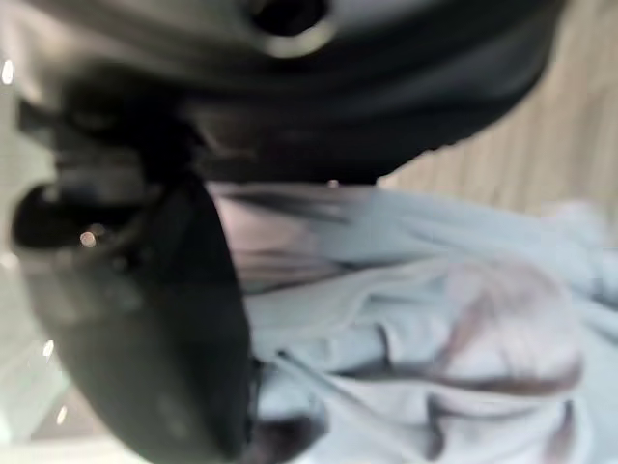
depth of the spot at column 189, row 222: 7.1 centimetres.
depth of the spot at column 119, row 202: 6.5 centimetres.
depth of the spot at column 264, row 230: 12.4 centimetres.
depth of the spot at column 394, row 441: 11.9 centimetres.
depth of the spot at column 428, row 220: 12.6 centimetres.
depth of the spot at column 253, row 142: 8.9 centimetres.
